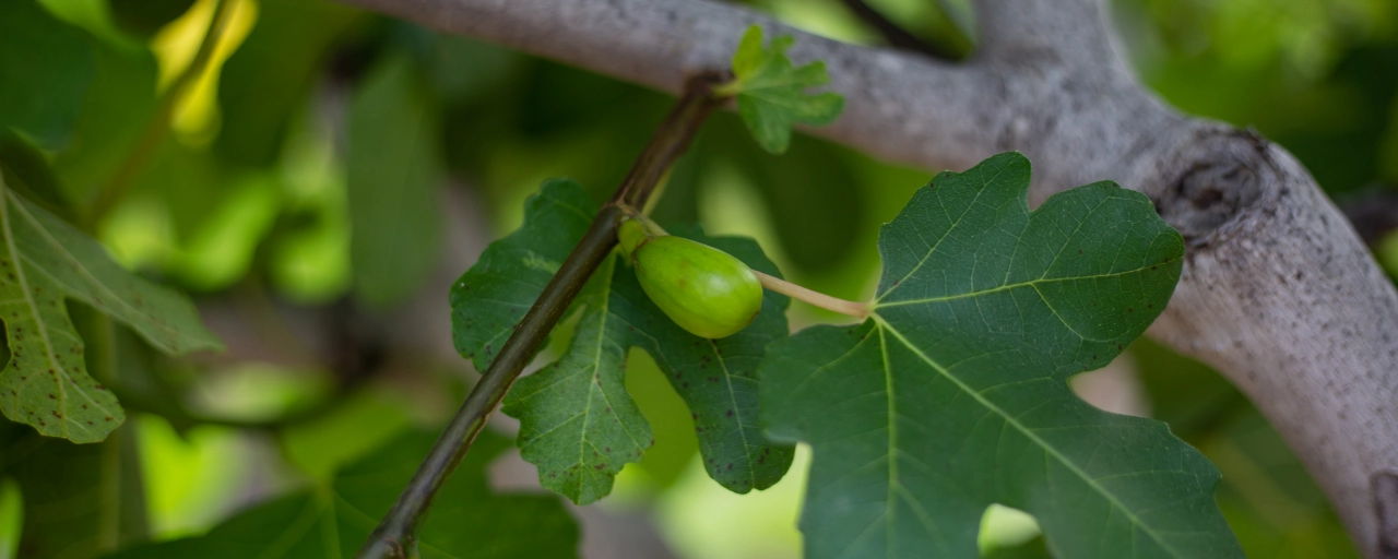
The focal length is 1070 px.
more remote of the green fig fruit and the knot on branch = knot on branch
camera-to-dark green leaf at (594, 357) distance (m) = 0.223
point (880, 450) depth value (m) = 0.198
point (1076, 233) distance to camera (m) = 0.214
